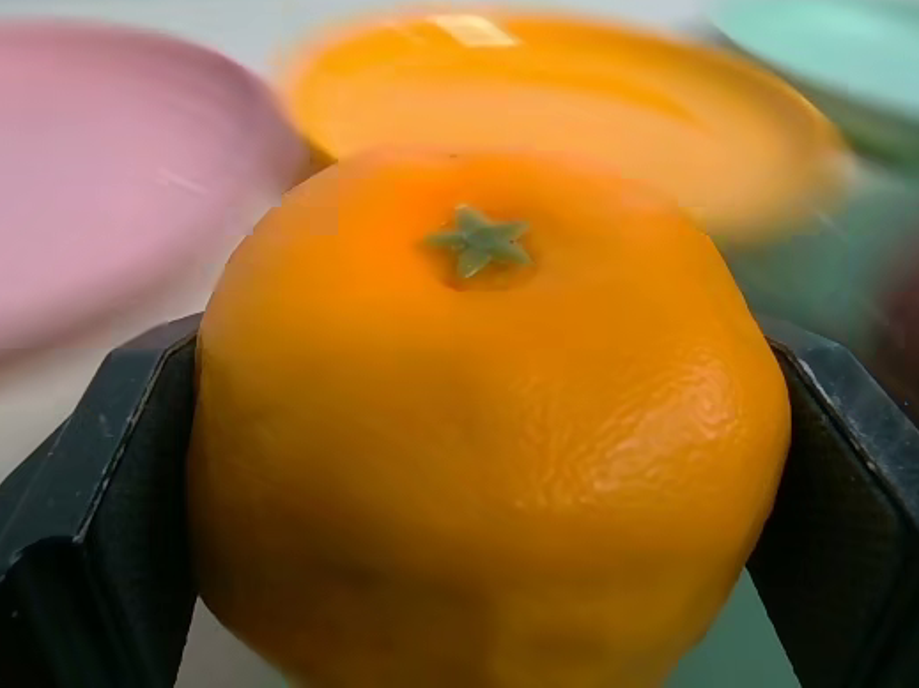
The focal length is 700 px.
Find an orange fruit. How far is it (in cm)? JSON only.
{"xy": [494, 474], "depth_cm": 5.9}
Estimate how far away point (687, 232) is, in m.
0.08
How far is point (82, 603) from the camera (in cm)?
6.0
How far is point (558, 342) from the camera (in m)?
0.07
